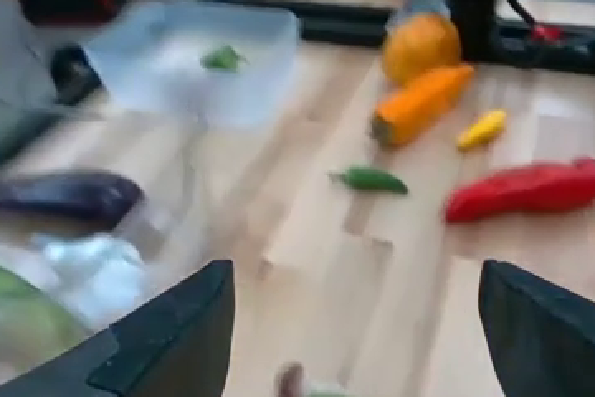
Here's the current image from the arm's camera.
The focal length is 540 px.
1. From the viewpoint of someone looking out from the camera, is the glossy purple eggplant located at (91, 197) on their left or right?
left
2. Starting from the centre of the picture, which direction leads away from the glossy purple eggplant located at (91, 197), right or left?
right
